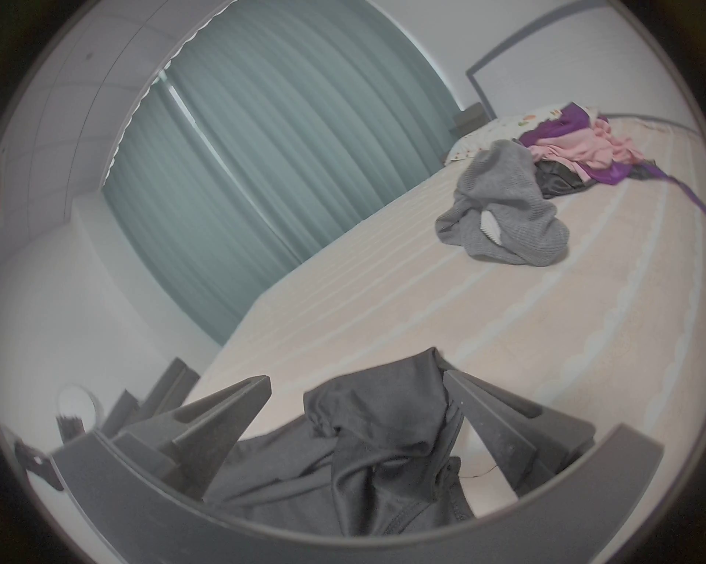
[request] Estimate the real-world distance between the spot at pixel x=490, y=220 and the spot at pixel x=201, y=154. Give it in mm. A rough figure will do. Tell me briefly.
[reply] Around 1918mm, point to point.
[request] Estimate the real-world distance between the spot at pixel x=185, y=287 and the spot at pixel x=316, y=191. Give it in mm. A rough figure will do. Tell me briefly.
[reply] Around 1777mm, point to point.
[request] Estimate the real-world distance between the spot at pixel x=457, y=267 and the spot at pixel x=210, y=132. Give it in mm. A rough figure will do. Tell me briefly.
[reply] Around 1881mm, point to point.
